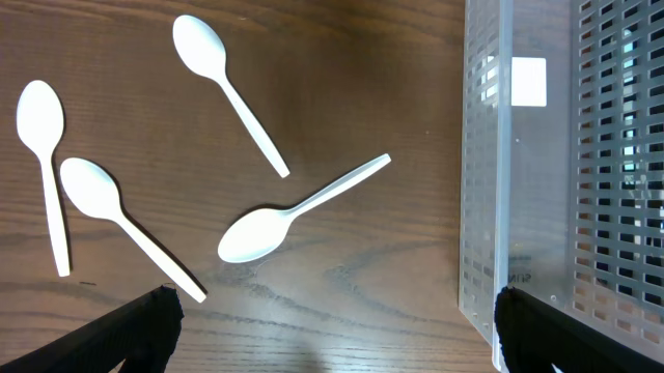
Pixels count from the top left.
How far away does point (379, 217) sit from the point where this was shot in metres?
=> 0.303
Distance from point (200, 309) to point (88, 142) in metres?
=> 0.174
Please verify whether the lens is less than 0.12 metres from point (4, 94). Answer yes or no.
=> No
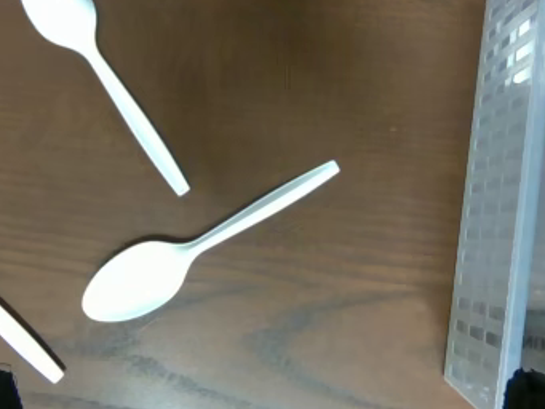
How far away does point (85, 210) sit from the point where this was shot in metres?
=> 0.302
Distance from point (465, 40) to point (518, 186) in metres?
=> 0.127
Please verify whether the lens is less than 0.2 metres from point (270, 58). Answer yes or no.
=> No
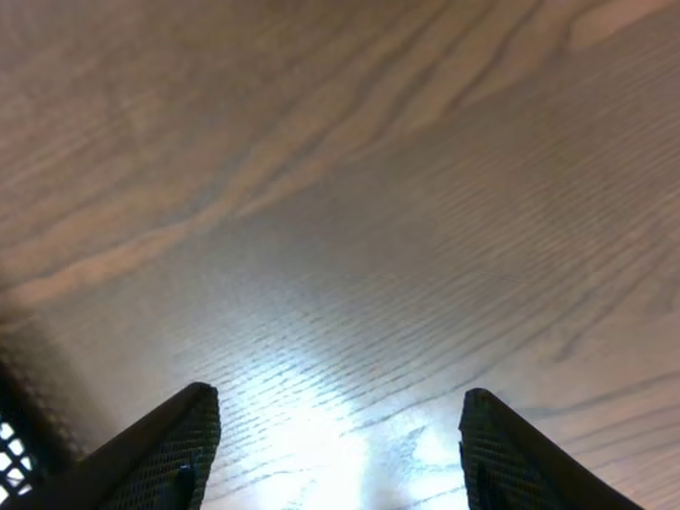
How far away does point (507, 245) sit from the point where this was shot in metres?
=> 0.291
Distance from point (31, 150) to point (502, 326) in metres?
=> 0.312
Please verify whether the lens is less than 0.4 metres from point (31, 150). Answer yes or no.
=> Yes
